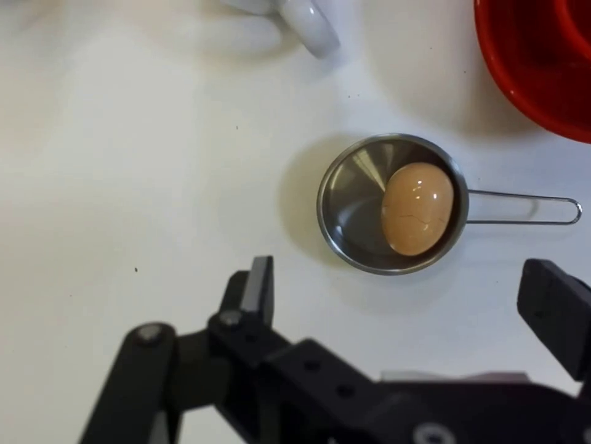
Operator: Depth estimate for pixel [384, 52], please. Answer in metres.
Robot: around 0.290 m
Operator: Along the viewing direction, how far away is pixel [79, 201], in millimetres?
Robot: around 365 mm
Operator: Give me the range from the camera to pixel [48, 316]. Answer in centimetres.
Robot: around 40.9 cm
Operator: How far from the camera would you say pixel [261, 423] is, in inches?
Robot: around 4.0 in
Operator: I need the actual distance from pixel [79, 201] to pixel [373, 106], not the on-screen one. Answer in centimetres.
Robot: around 24.1 cm
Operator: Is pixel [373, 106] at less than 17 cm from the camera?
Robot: no
